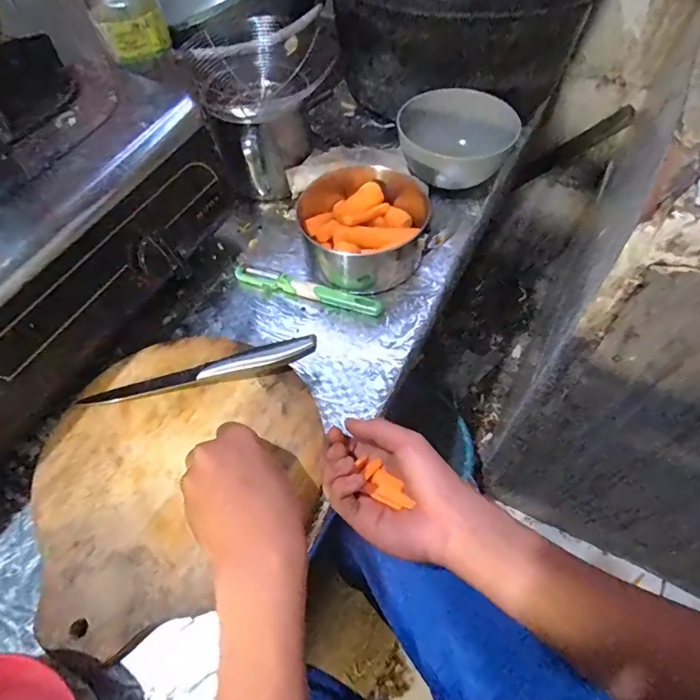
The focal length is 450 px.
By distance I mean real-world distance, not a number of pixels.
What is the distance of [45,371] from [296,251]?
0.944 ft

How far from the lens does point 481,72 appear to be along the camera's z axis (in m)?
0.583

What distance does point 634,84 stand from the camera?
0.832m

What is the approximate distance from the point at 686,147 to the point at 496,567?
369 millimetres

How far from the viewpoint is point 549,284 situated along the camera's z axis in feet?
3.896

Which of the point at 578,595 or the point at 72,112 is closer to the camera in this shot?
the point at 578,595

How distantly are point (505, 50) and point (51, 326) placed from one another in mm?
597

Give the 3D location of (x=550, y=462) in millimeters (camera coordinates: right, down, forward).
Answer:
(303, 170, 684)

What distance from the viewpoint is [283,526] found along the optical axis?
0.883 feet

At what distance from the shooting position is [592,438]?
0.556 m

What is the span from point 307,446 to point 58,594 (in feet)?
0.703

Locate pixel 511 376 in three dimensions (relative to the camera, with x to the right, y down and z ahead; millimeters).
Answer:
(407, 66, 1141)

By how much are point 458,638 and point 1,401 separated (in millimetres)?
445

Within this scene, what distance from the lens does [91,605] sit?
33.6 cm

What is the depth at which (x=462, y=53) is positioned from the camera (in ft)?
1.845

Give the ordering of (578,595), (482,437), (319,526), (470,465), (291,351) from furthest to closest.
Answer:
(482,437) > (470,465) > (291,351) > (319,526) > (578,595)

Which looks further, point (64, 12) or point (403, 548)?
point (64, 12)

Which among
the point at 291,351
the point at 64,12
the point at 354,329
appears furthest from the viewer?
the point at 64,12

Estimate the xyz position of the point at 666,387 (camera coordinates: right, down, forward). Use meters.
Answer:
(0.303, 0.036, 0.434)

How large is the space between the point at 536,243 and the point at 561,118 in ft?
1.096

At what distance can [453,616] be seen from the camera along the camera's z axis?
38.3cm

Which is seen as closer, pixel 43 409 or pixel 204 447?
pixel 204 447

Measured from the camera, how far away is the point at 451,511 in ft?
1.025
